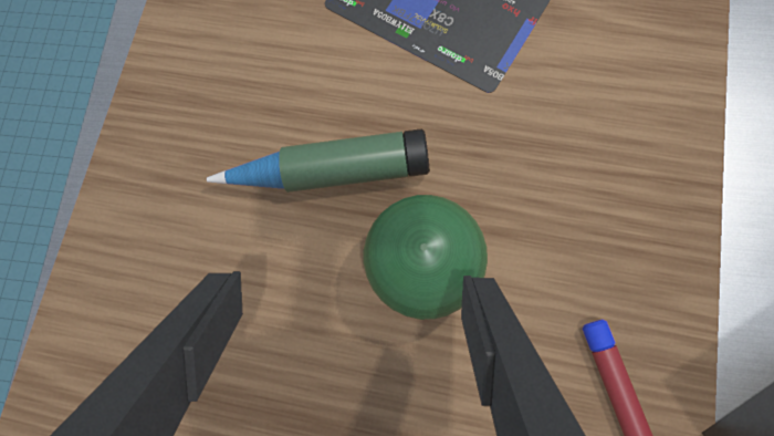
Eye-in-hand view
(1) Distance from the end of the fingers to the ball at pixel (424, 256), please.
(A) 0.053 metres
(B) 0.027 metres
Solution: B
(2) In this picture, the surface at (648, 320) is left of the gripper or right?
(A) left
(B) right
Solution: B
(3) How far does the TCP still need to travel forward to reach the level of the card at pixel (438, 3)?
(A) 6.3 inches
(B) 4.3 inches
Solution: B
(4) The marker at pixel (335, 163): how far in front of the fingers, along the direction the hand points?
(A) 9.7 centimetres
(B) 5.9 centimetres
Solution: B
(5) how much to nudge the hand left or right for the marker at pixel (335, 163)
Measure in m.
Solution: 0.010 metres left.
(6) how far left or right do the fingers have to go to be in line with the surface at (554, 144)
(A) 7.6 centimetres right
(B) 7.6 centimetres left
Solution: A
